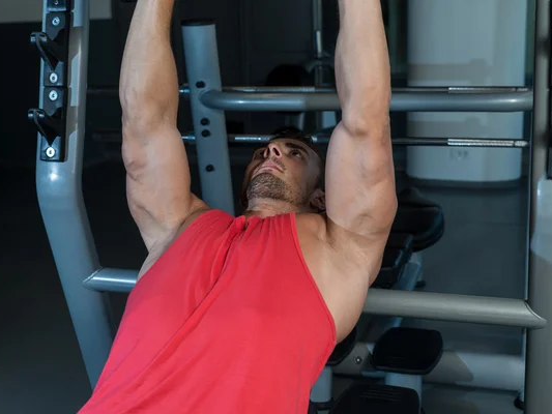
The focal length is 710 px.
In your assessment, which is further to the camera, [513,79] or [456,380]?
[513,79]

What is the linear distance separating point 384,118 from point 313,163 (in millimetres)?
399

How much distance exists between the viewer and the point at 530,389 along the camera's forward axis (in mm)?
1440

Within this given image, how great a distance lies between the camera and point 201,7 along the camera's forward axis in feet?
19.4

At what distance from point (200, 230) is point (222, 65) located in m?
4.62

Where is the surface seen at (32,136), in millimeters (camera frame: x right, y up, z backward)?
(-2120, 618, -6241)

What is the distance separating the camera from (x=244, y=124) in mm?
5955

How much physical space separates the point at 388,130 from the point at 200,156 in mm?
820

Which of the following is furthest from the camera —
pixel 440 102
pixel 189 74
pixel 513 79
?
pixel 513 79

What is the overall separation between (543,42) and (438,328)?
1577 millimetres

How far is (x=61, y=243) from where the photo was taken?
5.68 ft

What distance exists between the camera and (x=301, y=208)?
1.71 meters

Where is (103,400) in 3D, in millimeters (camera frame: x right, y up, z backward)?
(-322, -360, -1335)

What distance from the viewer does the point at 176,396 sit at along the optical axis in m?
1.30

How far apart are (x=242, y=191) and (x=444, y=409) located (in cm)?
92

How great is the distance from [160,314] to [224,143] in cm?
79

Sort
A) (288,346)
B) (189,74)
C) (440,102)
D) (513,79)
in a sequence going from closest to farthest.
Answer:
1. (288,346)
2. (440,102)
3. (189,74)
4. (513,79)

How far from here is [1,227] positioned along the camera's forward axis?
4.39m

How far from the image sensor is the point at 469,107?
5.40 feet

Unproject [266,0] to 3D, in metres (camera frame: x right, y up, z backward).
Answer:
(-0.08, 1.69, -5.83)

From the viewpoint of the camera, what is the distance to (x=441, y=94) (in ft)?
5.38

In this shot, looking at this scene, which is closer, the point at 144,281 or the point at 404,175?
the point at 144,281
